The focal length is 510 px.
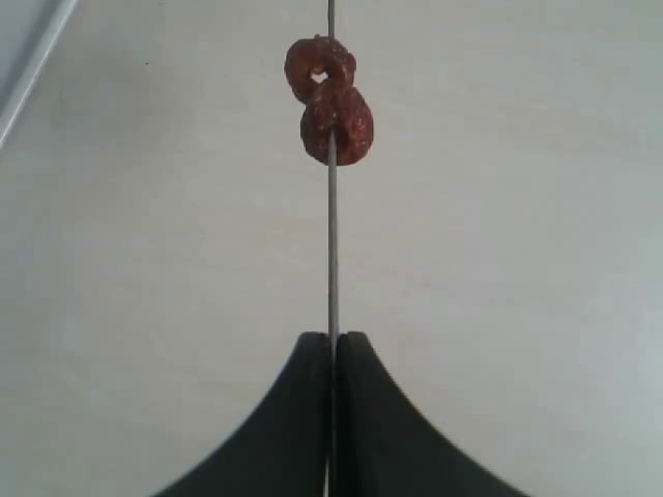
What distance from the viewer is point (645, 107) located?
285 millimetres

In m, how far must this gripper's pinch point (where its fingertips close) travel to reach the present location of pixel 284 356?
0.145

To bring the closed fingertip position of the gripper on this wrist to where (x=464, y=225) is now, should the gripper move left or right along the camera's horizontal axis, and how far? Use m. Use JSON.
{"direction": "right", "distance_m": 0.070}

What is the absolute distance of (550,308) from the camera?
0.881ft

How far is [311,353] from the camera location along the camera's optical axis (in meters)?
0.103

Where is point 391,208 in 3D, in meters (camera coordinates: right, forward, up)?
(0.032, 0.271, 0.011)

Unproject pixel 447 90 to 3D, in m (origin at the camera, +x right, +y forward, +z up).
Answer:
(0.064, 0.280, 0.076)

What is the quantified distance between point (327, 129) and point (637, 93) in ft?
0.766

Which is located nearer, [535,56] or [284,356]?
[284,356]

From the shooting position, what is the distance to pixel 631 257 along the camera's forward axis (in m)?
0.274

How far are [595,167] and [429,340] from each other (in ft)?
0.428

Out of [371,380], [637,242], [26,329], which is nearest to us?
[371,380]

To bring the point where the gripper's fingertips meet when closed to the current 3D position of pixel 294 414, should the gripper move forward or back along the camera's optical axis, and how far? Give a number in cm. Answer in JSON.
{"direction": "back", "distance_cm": 3.9}

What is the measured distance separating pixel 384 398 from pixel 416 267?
185 millimetres

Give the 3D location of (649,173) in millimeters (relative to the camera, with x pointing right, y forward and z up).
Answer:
(173, 280, 30)

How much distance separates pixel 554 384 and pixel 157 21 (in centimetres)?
28.3

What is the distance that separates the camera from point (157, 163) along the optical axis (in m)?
0.267

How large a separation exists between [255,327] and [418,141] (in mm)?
131

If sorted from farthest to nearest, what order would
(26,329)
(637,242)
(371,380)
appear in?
1. (637,242)
2. (26,329)
3. (371,380)

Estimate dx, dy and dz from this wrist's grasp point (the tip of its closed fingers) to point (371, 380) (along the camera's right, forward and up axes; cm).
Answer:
(0.6, -2.7, 0.6)

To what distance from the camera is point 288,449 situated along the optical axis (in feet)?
0.233

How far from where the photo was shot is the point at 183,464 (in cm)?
25.1

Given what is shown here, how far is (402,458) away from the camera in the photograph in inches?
2.74

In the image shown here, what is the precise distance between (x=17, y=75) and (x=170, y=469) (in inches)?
8.52

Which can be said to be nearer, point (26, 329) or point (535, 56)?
point (26, 329)

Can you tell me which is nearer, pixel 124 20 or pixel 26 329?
pixel 26 329

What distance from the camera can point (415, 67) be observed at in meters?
0.281
